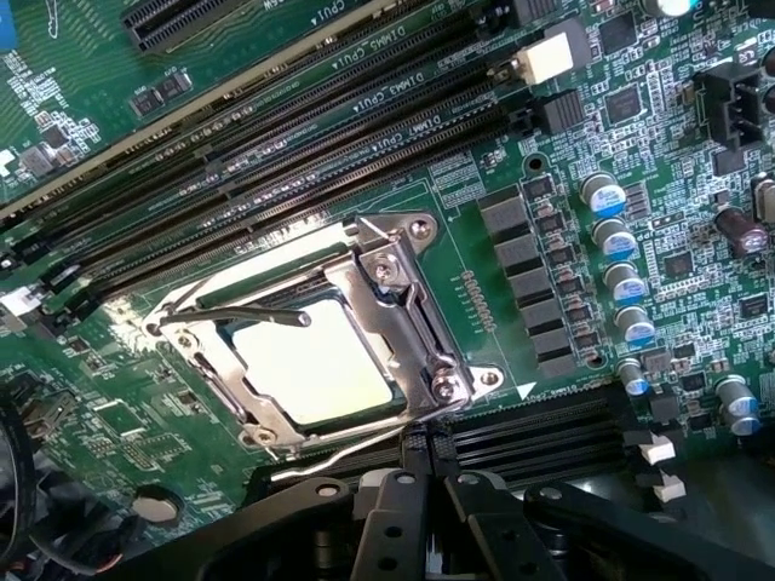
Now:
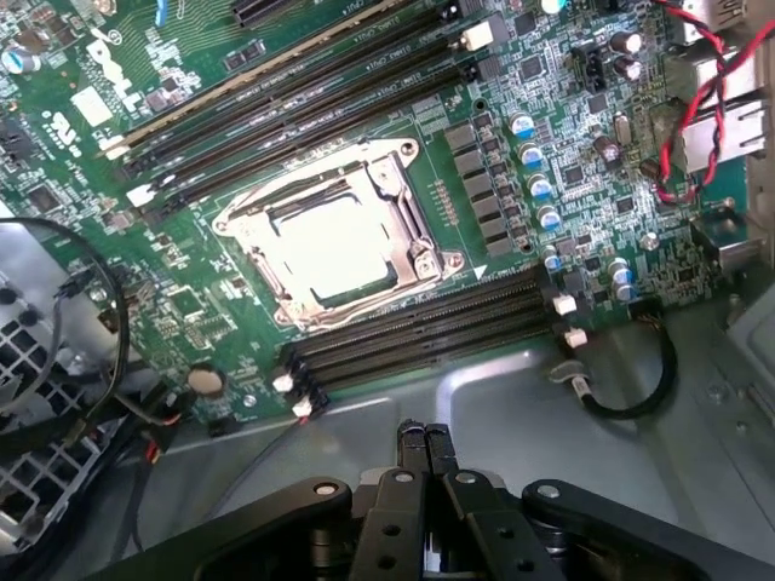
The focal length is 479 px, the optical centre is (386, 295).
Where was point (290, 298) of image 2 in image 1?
[256, 422]
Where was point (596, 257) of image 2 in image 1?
[700, 373]
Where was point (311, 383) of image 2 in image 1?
hidden
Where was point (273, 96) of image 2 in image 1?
[209, 154]
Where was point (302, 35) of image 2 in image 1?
[248, 60]
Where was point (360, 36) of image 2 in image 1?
[341, 60]
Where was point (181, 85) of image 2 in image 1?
[71, 138]
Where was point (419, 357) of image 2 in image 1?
hidden
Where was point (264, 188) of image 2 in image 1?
[210, 281]
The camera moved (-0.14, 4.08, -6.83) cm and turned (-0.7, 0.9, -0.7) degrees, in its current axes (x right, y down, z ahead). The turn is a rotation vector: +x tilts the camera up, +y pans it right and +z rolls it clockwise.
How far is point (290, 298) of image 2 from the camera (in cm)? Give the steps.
Same point in image 1: (256, 422)
Lens distortion: small
With the camera's turn undone = (256, 422) rotated by (0.7, -0.9, 0.7) degrees = (247, 415)
Shift in y = 415 - 298 = 117 px
Pixels from centre = 415 - 295 = 120 px
Depth = (focal length × move down - pixels from centre × move ahead) / shift = (479 × 4.08 - 120 × (-6.83)) / 117 = (1954.32 - (-819.6)) / 117 = 2773.92 / 117 = 23.7 cm
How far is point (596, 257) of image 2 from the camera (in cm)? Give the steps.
Same point in image 1: (700, 373)
Lens distortion: small
With the camera's turn undone = (700, 373) rotated by (0.7, -0.9, 0.7) degrees = (688, 370)
Shift in y = 370 - 257 = 113 px
Pixels from centre = 370 - 295 = 75 px
Depth = (focal length × move down - pixels from centre × move ahead) / shift = (479 × 4.08 - 75 × (-6.83)) / 113 = (1954.32 - (-512.25)) / 113 = 2466.57 / 113 = 21.8 cm
